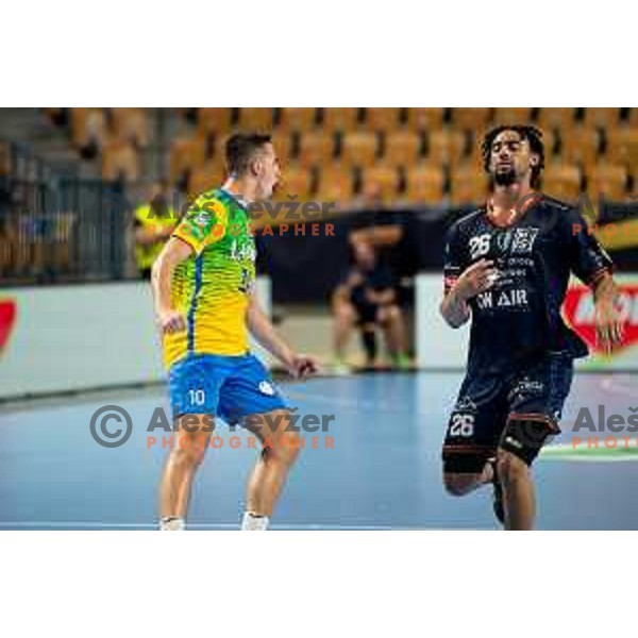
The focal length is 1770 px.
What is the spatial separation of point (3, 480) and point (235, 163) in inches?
114

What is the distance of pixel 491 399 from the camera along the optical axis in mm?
7926

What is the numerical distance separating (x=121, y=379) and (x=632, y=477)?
513 cm

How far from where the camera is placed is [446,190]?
15.1 metres

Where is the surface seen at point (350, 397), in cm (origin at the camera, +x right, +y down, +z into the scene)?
(24, 60, 1362)

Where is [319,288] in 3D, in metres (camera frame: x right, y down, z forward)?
(0.00, -0.26, 15.44)

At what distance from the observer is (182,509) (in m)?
8.05

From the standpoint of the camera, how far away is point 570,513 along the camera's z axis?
8914mm

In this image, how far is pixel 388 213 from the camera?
15320 millimetres

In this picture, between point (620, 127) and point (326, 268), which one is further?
point (326, 268)

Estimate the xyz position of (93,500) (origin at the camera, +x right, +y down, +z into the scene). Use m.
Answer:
(-1.20, 0.97, 9.45)

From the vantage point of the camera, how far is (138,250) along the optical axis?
552 inches

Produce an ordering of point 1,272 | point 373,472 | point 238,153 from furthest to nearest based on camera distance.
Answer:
point 1,272, point 373,472, point 238,153

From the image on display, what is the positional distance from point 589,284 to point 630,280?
249 inches

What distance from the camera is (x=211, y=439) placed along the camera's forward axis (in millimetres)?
8711

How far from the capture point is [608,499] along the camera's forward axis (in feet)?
30.6

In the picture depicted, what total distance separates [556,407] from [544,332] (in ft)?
1.13

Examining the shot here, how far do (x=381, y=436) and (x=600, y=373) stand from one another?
249 cm

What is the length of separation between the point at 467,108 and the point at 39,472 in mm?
4980

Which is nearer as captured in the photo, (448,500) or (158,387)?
(448,500)

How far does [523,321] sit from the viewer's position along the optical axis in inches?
311

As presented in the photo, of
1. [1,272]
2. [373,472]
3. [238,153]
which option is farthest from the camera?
[1,272]
